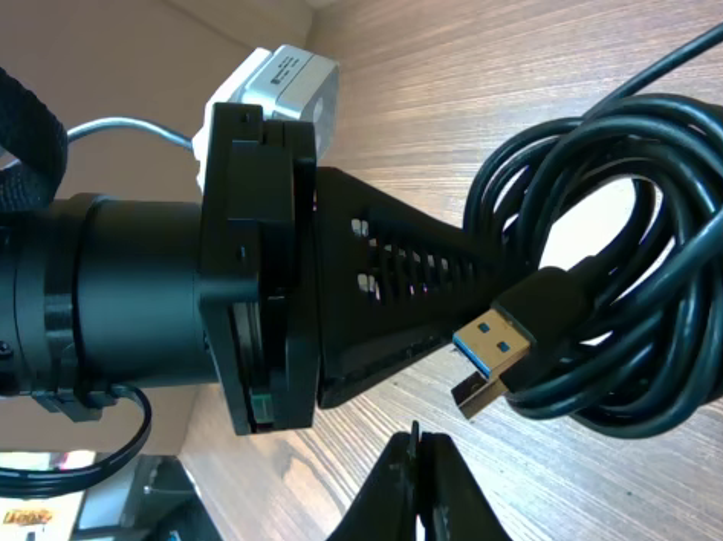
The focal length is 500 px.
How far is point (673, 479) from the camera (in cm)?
28.9
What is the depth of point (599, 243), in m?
0.358
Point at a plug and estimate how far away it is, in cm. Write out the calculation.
Location: (514, 338)
Edges: (490, 309), (544, 374)
Span in the image = sqrt((544 - 490)**2 + (374 - 309)**2) = 85 px
Actual span ~ 2.2 cm
Depth = focal length * actual span / span in the image = 500 * 2.2 / 85 = 12.9 cm
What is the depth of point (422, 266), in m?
0.164
